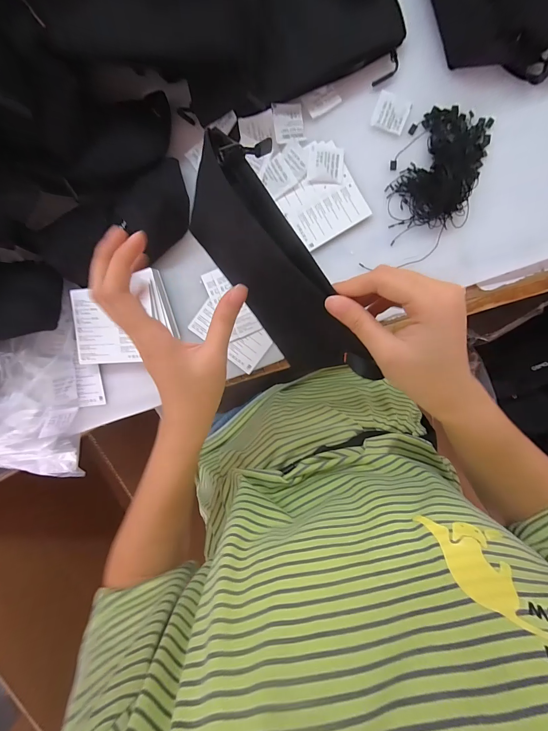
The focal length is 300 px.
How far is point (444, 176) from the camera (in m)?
0.33
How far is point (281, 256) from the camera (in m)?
0.23
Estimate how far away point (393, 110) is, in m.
0.35
